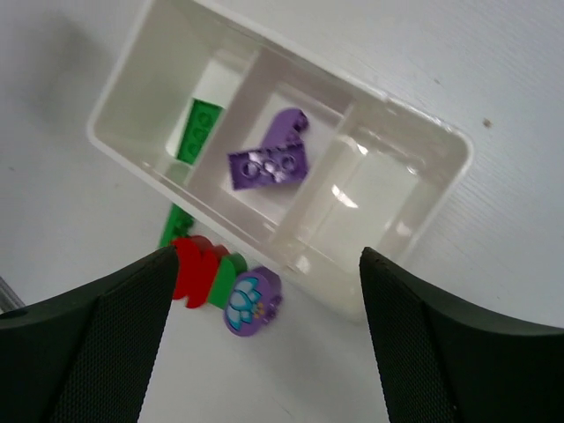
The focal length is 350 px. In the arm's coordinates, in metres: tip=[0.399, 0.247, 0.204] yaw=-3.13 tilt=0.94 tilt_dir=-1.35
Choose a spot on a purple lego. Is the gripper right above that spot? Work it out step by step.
Purple lego: at (256, 297)
Spot straight below the gripper: (328, 239)
Gap right in the picture: about -0.062 m
Gap up in the picture: about -0.053 m
Picture right, in the arm's axes = (cos(yaw), sin(yaw)) = (cos(-3.13), sin(-3.13)) = (-1.000, -0.012)
Picture up, in the arm's axes = (-sin(yaw), cos(yaw)) = (0.012, -1.000)
Move = gap right * picture right + gap up * picture up = -0.062 * (-1.000, -0.012) + (-0.053) * (0.012, -1.000) = (0.061, 0.054) m
Target = tip + move = (0.399, 0.247) + (0.061, 0.054) = (0.460, 0.301) m
Length of the move = sqrt(0.061^2 + 0.054^2) = 0.081 m
Lined up (within 0.02 m)? 0.081 >= 0.02, so no
